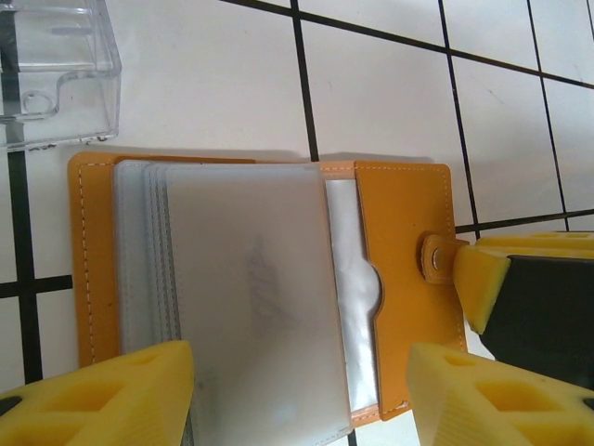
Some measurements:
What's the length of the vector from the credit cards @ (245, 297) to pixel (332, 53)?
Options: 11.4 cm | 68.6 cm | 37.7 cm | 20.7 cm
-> 11.4 cm
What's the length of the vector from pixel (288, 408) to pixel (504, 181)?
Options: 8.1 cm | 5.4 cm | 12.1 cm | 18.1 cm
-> 18.1 cm
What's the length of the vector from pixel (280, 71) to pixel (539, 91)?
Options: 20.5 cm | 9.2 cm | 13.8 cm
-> 20.5 cm
